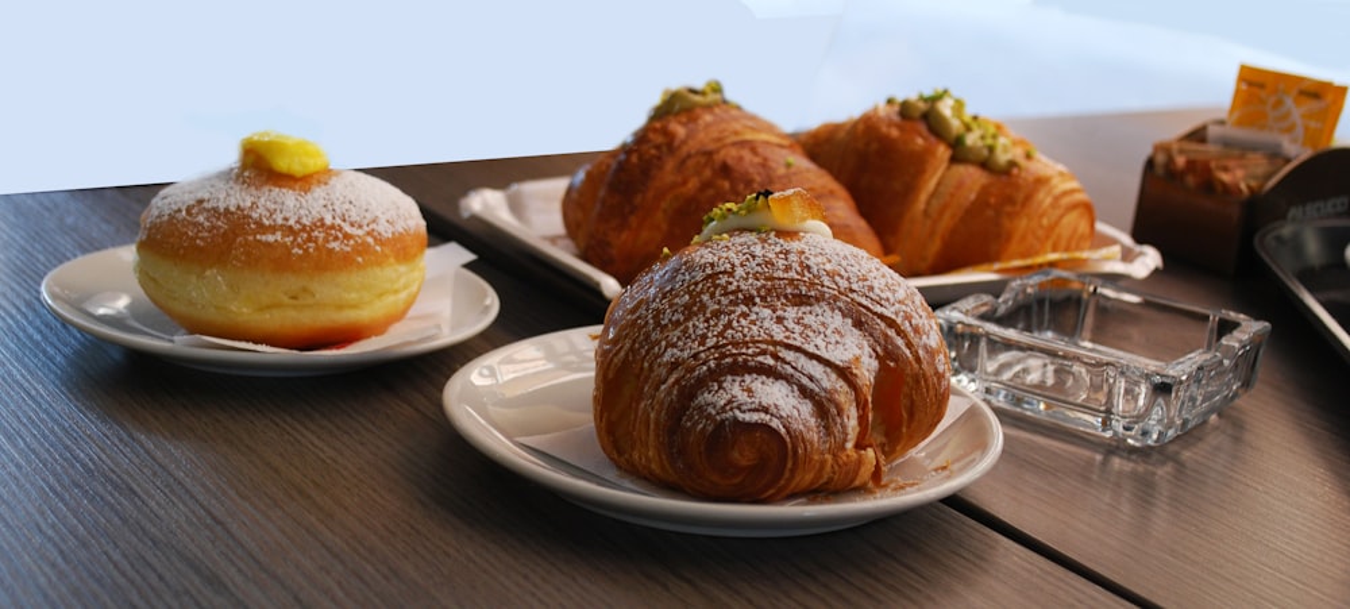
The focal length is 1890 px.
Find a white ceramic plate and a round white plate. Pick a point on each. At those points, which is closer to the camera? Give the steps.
White ceramic plate: pixel (551, 242), depth ~ 81.7 cm
Round white plate: pixel (564, 407), depth ~ 57.5 cm
Depths: 57.5 < 81.7
Answer: round white plate
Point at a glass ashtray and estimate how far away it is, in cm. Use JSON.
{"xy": [1102, 357], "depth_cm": 59.9}
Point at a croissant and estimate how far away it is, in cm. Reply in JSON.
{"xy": [768, 367], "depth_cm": 50.8}
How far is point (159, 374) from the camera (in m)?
0.606
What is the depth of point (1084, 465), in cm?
58.2
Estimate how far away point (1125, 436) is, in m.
0.599
